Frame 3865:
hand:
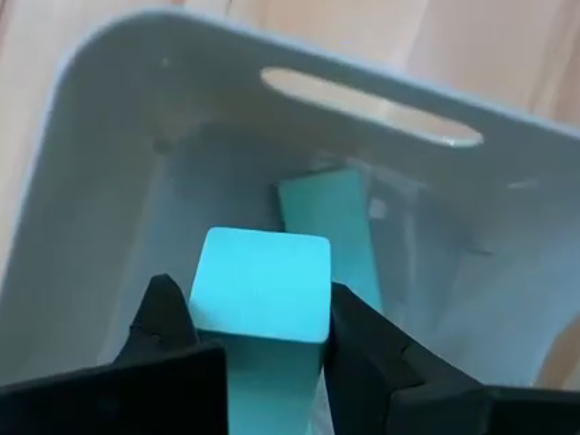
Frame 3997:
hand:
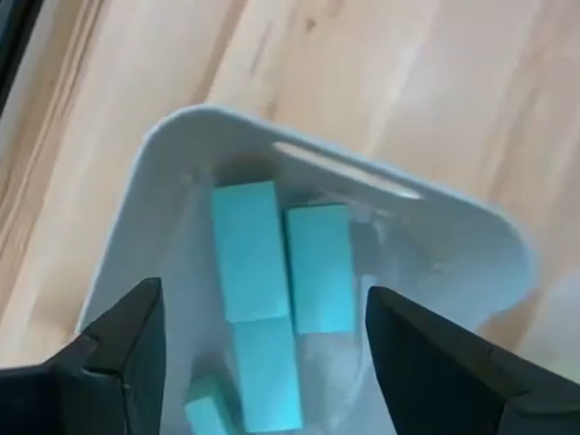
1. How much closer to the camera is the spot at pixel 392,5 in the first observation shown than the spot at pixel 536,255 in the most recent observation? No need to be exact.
6 centimeters
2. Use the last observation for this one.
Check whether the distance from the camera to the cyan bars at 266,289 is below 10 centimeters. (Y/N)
N
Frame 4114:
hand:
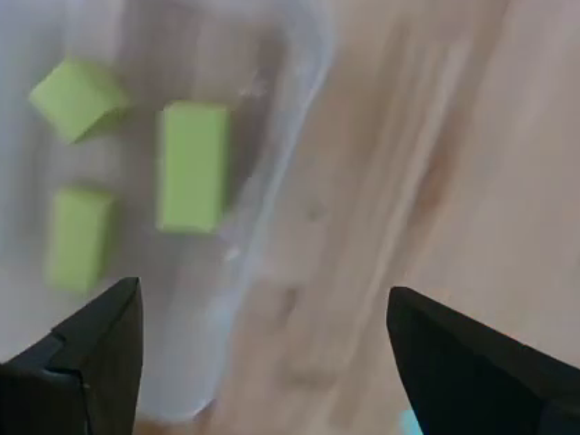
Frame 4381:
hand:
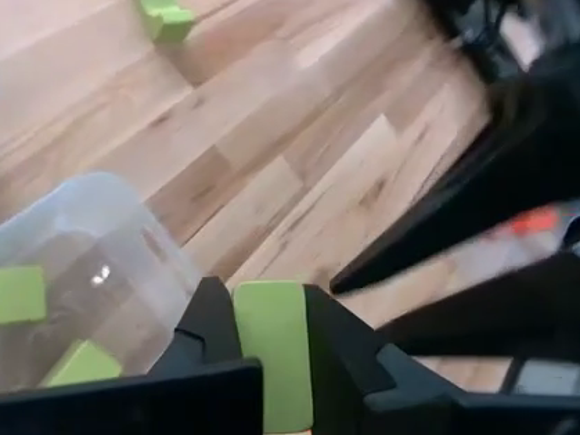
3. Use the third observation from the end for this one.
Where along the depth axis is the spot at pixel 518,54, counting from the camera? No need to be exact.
23 centimeters
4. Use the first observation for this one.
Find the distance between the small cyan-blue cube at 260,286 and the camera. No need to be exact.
9 centimeters
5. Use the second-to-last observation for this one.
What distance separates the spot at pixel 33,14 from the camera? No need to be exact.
23 centimeters
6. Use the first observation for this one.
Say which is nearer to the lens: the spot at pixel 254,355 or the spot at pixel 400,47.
The spot at pixel 254,355
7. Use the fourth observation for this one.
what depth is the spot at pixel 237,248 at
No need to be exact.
37 centimeters
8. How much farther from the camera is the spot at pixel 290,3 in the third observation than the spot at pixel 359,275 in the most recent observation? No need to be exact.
10 centimeters
